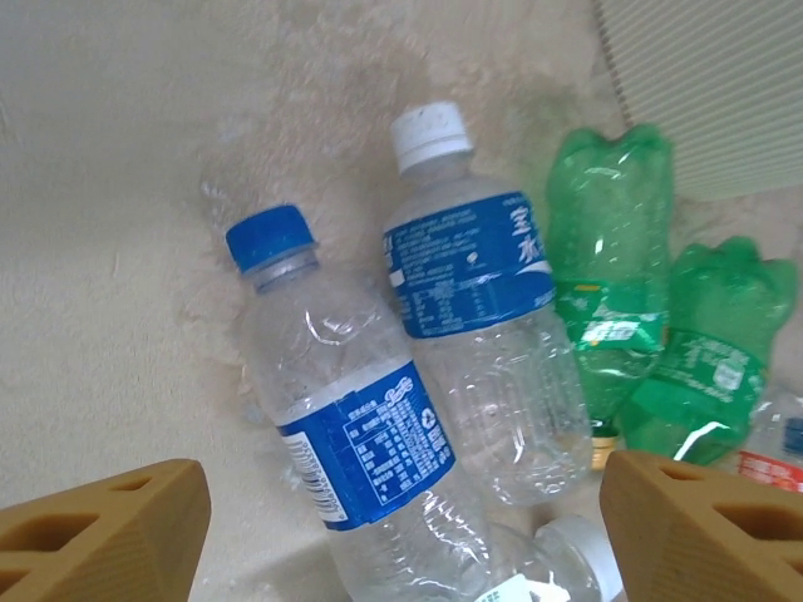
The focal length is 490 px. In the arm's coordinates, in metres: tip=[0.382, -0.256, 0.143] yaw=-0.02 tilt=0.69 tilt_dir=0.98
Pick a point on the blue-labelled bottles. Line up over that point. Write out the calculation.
Blue-labelled bottles: pixel (364, 414)
Spot straight below the gripper: (308, 423)
Gap right in the image ~ 0.018 m
Gap up in the image ~ 0.002 m
Image right, in the arm's axes = (cos(yaw), sin(yaw)) = (cos(-0.02), sin(-0.02)) = (1.000, -0.020)
Image up, in the arm's axes = (-sin(yaw), cos(yaw)) = (0.020, 1.000)
Move = gap right * image right + gap up * image up = 0.018 * (1.000, -0.020) + 0.002 * (0.020, 1.000) = (0.018, 0.002) m
New position = tip + move = (0.382, -0.256) + (0.018, 0.002) = (0.400, -0.254) m
Length of the move = sqrt(0.018**2 + 0.002**2) = 0.018 m
Lined up before the move (within 0.02 m)? 0.018 < 0.02, so yes
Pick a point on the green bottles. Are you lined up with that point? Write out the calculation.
Green bottles: pixel (615, 289)
Spot straight below the gripper: (308, 423)
Gap right in the image ~ 0.134 m
Gap up in the image ~ 0.052 m
Image right, in the arm's axes = (cos(yaw), sin(yaw)) = (cos(-0.02), sin(-0.02)) = (1.000, -0.020)
Image up, in the arm's axes = (-sin(yaw), cos(yaw)) = (0.020, 1.000)
Move = gap right * image right + gap up * image up = 0.134 * (1.000, -0.020) + 0.052 * (0.020, 1.000) = (0.135, 0.049) m
New position = tip + move = (0.382, -0.256) + (0.135, 0.049) = (0.517, -0.207) m
Length of the move = sqrt(0.135**2 + 0.049**2) = 0.144 m
Lined up (within 0.02 m)? 0.144 >= 0.02, so no
